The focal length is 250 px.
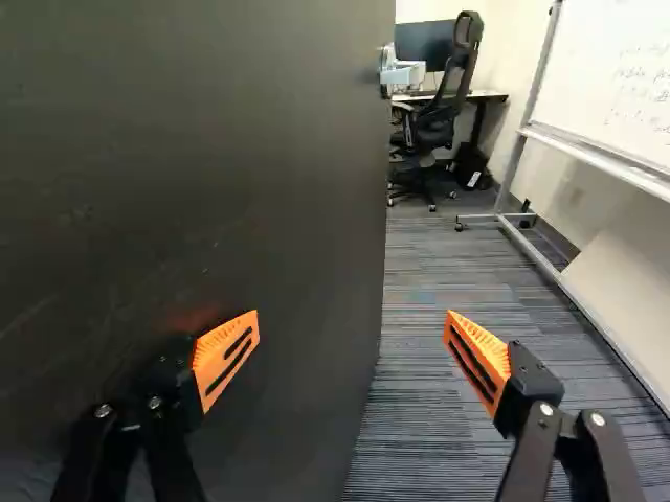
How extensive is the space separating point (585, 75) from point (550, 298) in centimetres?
102.1

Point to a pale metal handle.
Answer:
(400,73)

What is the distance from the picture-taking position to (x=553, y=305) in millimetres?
1233

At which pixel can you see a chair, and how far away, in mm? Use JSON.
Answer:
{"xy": [445, 105], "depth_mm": 1745}

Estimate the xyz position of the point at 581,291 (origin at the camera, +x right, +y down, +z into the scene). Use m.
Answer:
(1.162, 0.145, 1.192)

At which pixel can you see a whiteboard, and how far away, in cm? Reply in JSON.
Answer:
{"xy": [607, 73], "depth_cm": 91.8}

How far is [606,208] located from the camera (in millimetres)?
1226

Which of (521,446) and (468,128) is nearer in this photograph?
(521,446)

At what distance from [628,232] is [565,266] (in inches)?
18.37

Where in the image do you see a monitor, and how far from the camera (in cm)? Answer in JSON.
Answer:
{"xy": [424, 43], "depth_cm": 204.5}

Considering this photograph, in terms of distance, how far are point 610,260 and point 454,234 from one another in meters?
0.848

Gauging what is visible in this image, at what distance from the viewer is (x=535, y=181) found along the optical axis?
1.776 m

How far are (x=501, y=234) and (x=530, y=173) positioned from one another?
1.801 feet

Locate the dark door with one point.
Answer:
(209, 157)

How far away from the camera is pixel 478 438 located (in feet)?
2.690

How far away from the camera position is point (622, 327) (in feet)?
3.229

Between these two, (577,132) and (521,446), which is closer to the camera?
(521,446)

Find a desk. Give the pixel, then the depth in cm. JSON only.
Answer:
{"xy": [487, 95], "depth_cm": 209.5}

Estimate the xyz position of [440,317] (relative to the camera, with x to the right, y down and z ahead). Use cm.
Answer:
(47.9, 27.8, 123.4)

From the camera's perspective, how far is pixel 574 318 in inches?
45.89

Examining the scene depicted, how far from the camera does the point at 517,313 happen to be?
1215mm

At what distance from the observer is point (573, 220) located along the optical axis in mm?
1455

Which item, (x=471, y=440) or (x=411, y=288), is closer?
(x=471, y=440)
